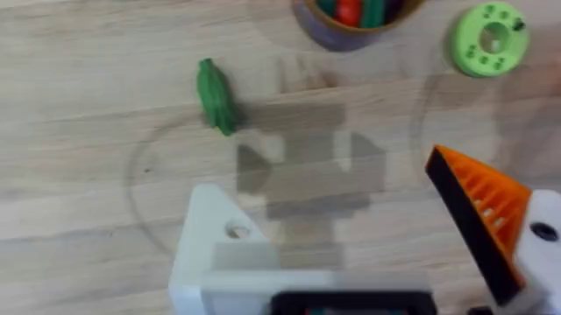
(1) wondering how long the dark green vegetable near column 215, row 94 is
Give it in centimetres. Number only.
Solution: 9.8
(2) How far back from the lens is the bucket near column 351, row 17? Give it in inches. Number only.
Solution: 14.0
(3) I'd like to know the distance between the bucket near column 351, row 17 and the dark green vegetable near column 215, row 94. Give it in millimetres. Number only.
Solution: 179
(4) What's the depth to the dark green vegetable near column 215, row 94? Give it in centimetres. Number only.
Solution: 38.6
